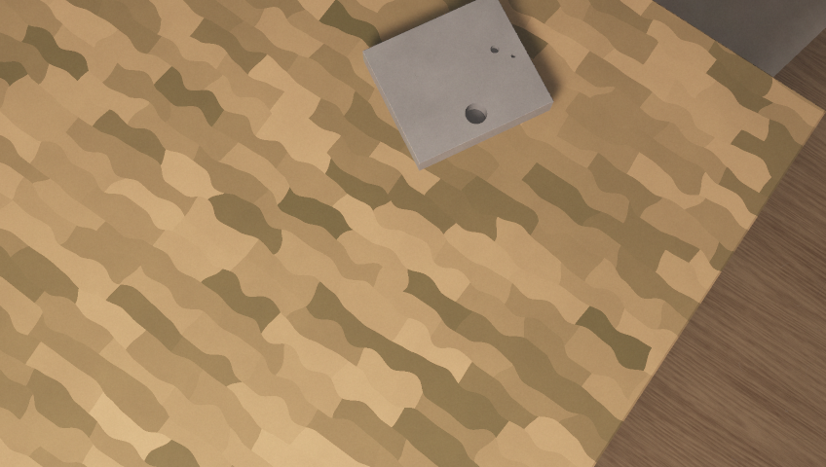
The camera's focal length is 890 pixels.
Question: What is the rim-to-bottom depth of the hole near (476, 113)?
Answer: approximately 1.6 cm

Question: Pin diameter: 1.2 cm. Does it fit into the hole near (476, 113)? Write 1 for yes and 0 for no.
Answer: 1

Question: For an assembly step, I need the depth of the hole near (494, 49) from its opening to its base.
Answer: approximately 0.6 cm

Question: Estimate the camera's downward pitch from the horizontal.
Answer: approximately 78°

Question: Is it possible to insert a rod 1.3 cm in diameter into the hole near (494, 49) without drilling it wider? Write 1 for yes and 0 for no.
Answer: 0

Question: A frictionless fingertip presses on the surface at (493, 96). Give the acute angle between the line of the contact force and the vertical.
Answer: approximately 0°

